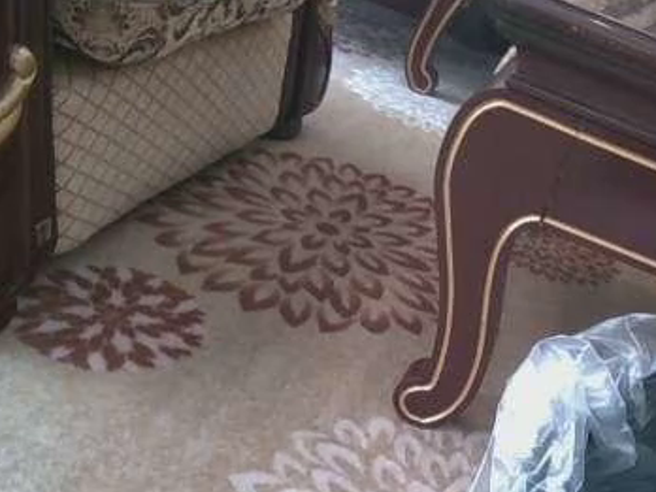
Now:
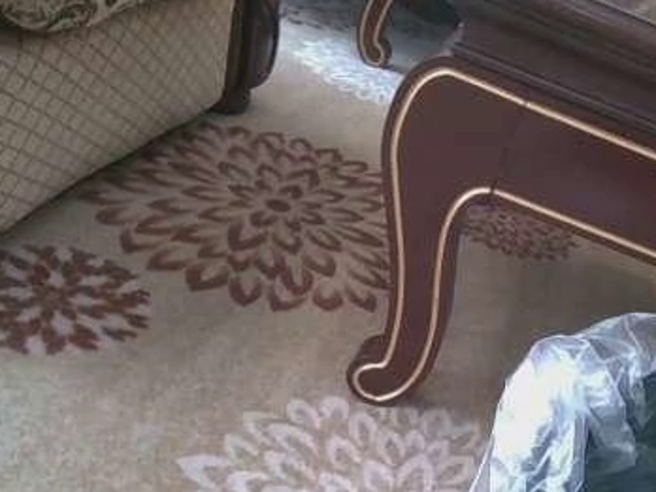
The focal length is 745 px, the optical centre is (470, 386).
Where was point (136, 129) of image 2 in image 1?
[195, 154]
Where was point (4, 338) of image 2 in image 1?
[68, 354]
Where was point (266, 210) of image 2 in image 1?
[316, 233]
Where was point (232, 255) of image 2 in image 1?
[283, 277]
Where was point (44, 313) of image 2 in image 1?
[105, 331]
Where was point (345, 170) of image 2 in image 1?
[393, 195]
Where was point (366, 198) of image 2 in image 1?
[413, 223]
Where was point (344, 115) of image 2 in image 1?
[391, 142]
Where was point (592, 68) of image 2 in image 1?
[645, 101]
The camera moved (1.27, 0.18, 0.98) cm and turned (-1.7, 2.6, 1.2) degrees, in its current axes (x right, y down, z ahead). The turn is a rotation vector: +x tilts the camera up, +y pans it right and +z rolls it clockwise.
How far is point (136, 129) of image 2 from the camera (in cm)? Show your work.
Same point in image 1: (195, 154)
Lens distortion: small
Without the rotation = (195, 154) rotated by (1.7, -2.6, -1.2) degrees = (148, 131)
Shift in x = 148 − 136 = 12 px
Pixels from centre = 148 − 470 = -322 px
Depth = (focal length × move right − pixels from centre × move ahead) / shift = (745 × 1.27 − (-322) × 0.98) / 12 = (946.15 − (-315.56)) / 12 = 1261.71 / 12 = 105.1 cm
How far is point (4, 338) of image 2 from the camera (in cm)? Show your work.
Same point in image 1: (68, 354)
Lens distortion: small
Without the rotation = (68, 354) rotated by (1.7, -2.6, -1.2) degrees = (22, 340)
Shift in x = 22 − 4 = 18 px
Pixels from centre = 22 − 470 = -448 px
Depth = (focal length × move right − pixels from centre × move ahead) / shift = (745 × 1.27 − (-448) × 0.98) / 18 = (946.15 − (-439.04)) / 18 = 1385.19 / 18 = 77.0 cm
